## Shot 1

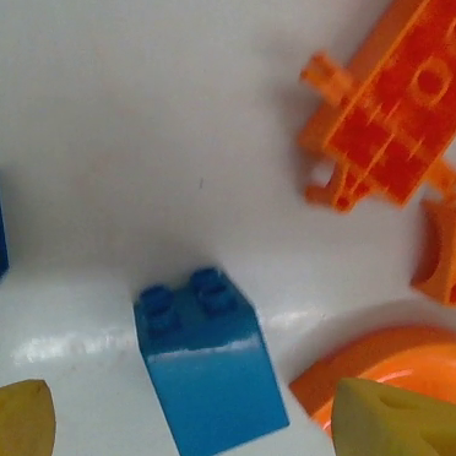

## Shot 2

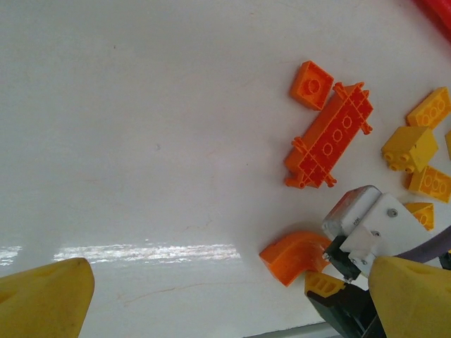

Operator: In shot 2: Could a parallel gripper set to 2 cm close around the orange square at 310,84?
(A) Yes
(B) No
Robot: (B) No
